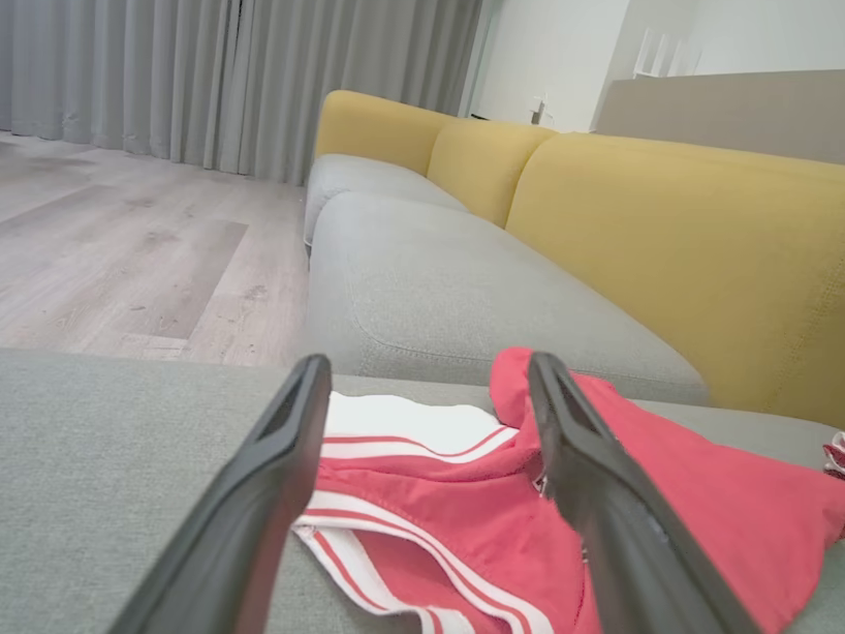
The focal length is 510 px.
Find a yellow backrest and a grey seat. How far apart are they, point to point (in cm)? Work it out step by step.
Yellow backrest: pixel (790, 264), depth ≈ 70.9 cm
Grey seat: pixel (432, 293), depth ≈ 72.7 cm
Difference across the image ≈ 51.2 cm
Depth difference = 72.7 − 70.9 = 1.8 cm
Total distance = √(difference across the image² + depth difference²) = √(51.2² + 1.8²) = 51.2 cm
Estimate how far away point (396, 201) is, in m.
1.429
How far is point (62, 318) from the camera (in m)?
1.128
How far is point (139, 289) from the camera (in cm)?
135.8
